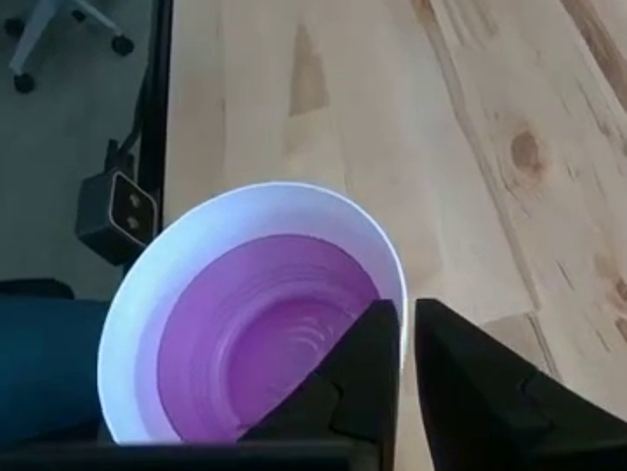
The real-world distance between the surface at (301,414) and the purple bowl at (247,336) is approximately 27.8 cm.
The surface at (523,32) lies at a distance from the surface at (273,96) of about 19.2 cm.
Of the purple bowl at (247,336) and the surface at (273,96), the more remote from the camera is the surface at (273,96).
